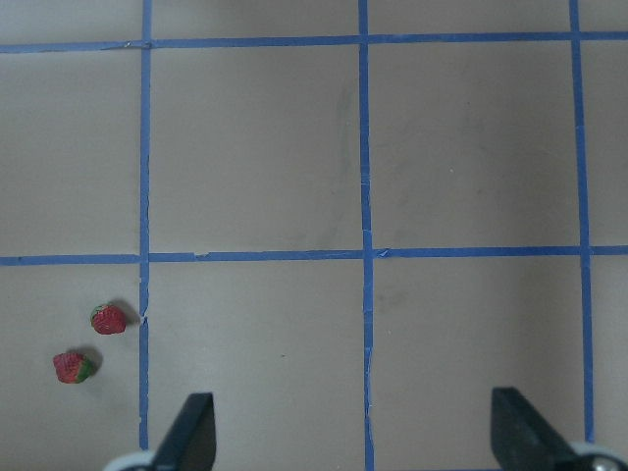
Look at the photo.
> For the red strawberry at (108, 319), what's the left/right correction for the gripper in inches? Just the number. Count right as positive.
-8.9
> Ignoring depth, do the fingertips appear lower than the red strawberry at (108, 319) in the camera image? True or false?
true
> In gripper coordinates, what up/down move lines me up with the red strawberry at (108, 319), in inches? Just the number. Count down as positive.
2.3
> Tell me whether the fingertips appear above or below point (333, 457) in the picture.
above
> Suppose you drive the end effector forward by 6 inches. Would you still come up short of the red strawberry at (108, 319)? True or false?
true
